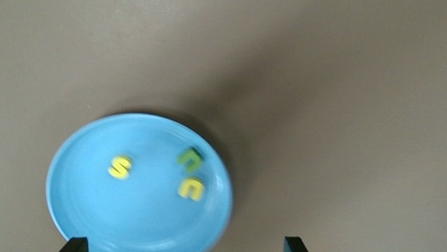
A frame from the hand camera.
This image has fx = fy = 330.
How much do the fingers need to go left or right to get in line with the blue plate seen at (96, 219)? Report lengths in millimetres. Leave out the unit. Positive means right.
-119

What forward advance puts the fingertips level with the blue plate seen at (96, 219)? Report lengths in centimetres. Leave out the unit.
20.8

